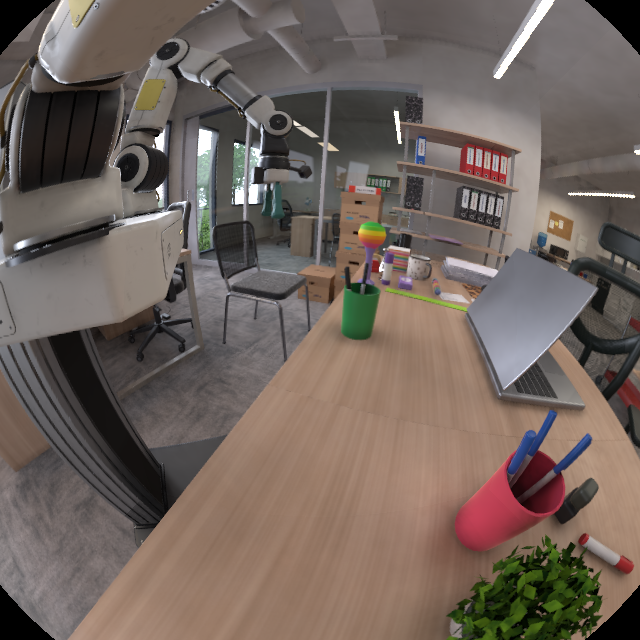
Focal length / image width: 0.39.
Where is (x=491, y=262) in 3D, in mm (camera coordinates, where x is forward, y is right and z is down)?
(2332, 1948, -653)

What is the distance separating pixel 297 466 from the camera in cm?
25.0

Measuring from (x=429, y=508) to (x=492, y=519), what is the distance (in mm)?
84

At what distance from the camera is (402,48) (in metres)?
1.522

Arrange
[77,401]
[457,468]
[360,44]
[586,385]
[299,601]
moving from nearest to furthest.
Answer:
[299,601] → [457,468] → [77,401] → [586,385] → [360,44]

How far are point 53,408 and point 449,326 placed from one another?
866 millimetres

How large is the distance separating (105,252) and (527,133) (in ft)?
11.381

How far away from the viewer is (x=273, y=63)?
199.1 cm

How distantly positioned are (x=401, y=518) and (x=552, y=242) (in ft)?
25.330

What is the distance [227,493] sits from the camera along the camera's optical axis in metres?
0.207

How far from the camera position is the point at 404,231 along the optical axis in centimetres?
207.1

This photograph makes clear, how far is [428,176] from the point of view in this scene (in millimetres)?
2202

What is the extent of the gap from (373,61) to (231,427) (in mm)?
3704

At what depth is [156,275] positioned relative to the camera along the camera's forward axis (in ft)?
0.643

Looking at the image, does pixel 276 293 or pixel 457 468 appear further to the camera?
pixel 276 293

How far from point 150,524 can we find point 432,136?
304.1 centimetres

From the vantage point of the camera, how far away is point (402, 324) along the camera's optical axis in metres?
0.586

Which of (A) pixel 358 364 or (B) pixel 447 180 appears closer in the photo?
(A) pixel 358 364

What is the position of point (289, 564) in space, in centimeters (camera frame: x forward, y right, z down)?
(14.7, -2.7, 21.9)

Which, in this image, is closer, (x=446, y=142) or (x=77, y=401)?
(x=77, y=401)

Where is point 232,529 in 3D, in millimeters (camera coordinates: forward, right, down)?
(171, -84, 202)

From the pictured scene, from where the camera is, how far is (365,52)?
1.585 metres

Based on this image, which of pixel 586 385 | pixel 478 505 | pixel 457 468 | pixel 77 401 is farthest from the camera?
pixel 586 385
